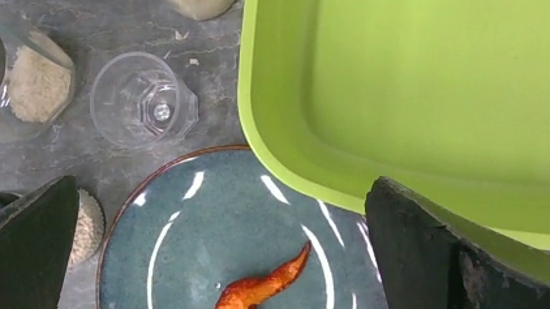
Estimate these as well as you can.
<question>Would the blue plate at x=164, y=244 have to move rightward in the picture to reach its centre?</question>
<answer>yes</answer>
<question>Would the test x < width / 2 evaluate to true for the lime-green tub at x=438, y=8?</question>
<answer>no</answer>
<question>Would the part of the blue plate at x=164, y=244 be in the half of this photo touching the neighbouring image if the neighbour went on the right?</question>
<answer>no</answer>
